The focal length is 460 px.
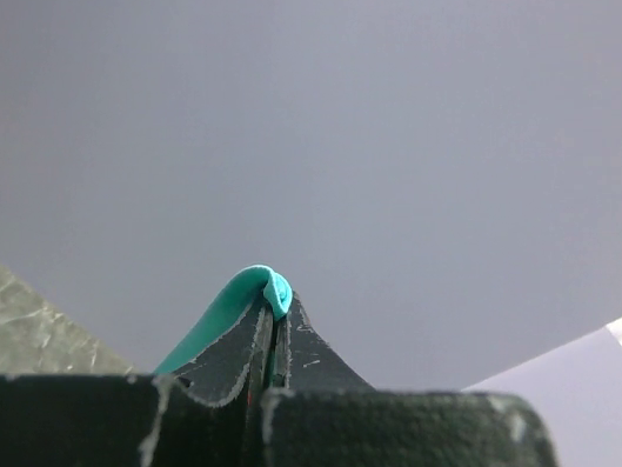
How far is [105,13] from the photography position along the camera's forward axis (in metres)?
0.583

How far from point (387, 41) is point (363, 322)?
0.520 metres

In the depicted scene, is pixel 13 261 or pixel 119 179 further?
pixel 13 261

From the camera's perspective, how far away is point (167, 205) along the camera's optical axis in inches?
28.92

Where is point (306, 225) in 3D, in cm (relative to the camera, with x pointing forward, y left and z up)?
(78.0, 0.8, 1.3)

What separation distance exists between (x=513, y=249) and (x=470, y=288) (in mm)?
107

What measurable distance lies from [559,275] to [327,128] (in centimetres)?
55.4

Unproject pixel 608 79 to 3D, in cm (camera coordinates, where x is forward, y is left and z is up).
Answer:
(69.5, -44.3, 22.9)

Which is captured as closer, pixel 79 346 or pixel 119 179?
pixel 119 179

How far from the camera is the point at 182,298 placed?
0.838 metres

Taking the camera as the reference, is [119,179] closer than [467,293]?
Yes

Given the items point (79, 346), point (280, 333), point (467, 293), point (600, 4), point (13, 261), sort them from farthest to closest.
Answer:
1. point (467, 293)
2. point (79, 346)
3. point (13, 261)
4. point (600, 4)
5. point (280, 333)

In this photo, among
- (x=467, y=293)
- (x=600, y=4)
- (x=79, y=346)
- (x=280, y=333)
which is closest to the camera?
(x=280, y=333)

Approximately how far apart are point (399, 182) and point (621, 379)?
64.7 cm

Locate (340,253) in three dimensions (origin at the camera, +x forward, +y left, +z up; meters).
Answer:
(0.817, -0.052, -0.036)

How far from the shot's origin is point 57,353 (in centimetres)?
76.3

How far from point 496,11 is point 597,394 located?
0.774m

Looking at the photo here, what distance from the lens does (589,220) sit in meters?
0.831

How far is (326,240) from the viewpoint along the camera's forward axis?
2.624 ft

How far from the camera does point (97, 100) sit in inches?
25.13

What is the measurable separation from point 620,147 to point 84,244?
0.897 m

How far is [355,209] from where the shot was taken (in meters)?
0.773

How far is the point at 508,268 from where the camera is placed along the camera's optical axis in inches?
34.38
